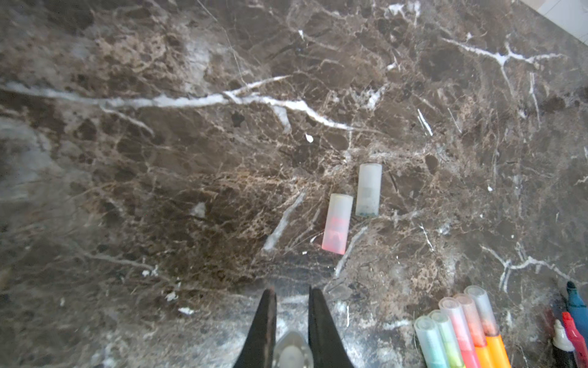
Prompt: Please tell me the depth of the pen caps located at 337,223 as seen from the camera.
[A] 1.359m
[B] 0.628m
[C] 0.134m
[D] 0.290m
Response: [C] 0.134m

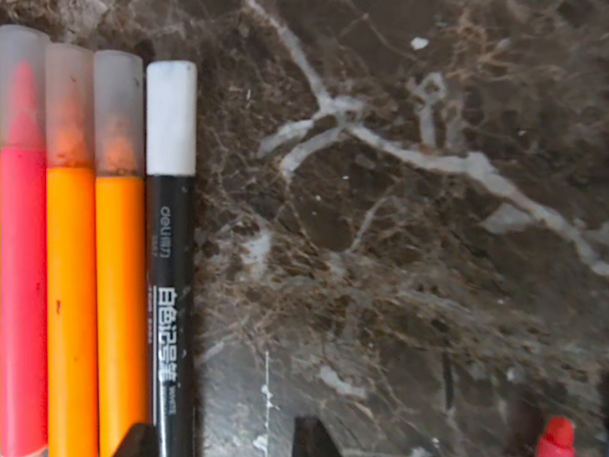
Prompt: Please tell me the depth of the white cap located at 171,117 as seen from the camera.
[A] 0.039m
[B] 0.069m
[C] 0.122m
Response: [C] 0.122m

